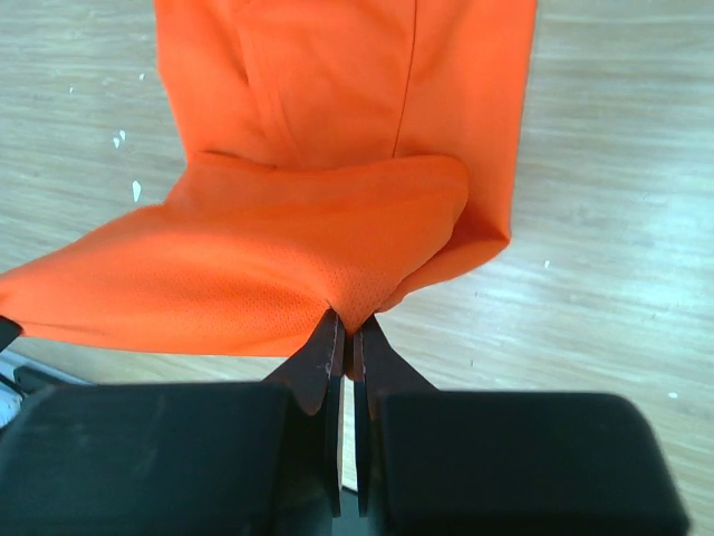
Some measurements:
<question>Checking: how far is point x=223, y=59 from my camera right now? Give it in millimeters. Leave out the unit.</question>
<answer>280</answer>
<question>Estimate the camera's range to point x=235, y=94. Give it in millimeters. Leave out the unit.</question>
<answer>286</answer>
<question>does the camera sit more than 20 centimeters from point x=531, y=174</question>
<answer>yep</answer>
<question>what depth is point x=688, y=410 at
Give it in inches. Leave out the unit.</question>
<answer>9.6</answer>
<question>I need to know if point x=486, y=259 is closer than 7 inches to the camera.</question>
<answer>nope</answer>
